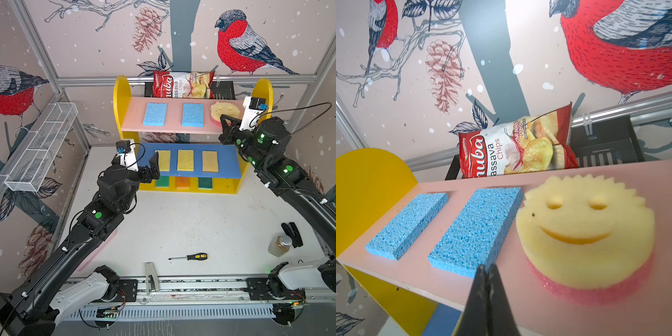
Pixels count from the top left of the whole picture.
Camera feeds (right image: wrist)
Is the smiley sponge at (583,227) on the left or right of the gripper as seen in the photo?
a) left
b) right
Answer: b)
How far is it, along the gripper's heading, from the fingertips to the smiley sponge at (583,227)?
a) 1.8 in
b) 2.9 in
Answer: a)
